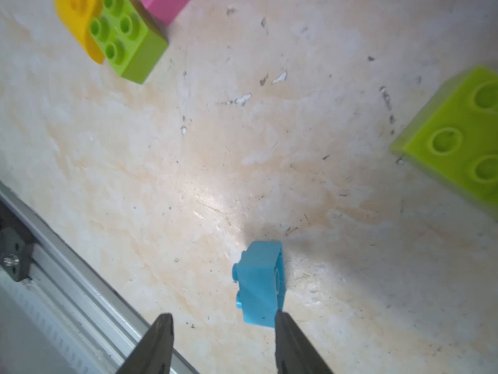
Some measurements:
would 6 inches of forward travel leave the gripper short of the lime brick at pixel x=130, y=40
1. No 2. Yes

1.

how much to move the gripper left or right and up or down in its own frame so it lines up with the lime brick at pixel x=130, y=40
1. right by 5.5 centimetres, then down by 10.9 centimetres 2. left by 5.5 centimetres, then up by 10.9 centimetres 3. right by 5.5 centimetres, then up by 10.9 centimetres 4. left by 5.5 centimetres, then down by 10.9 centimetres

2.

